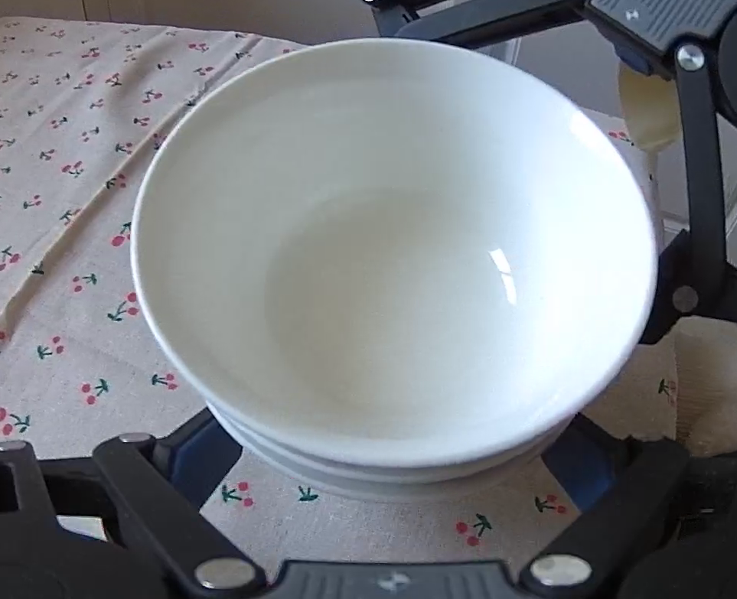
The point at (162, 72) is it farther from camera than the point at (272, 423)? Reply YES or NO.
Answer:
YES
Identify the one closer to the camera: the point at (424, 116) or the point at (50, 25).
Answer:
The point at (424, 116)
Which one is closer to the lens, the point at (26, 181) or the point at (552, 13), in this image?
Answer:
The point at (552, 13)
